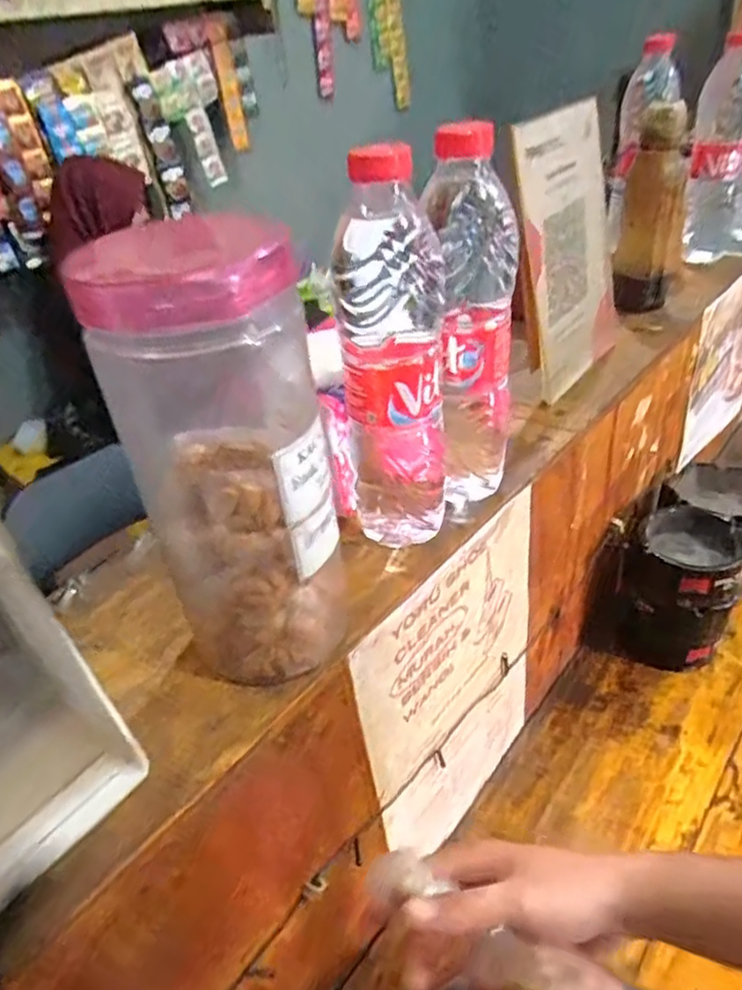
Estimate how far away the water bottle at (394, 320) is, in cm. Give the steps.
Edge pixels: (384, 141), (389, 547)
Physical size ≈ 23.7 cm
Apparent size = √((389 - 384)² + (547 - 141)²) = 406 px
Focal length ≈ 670 px
Depth = focal length · physical size / apparent size = 670 · 23.7 / 406 = 39.1 cm
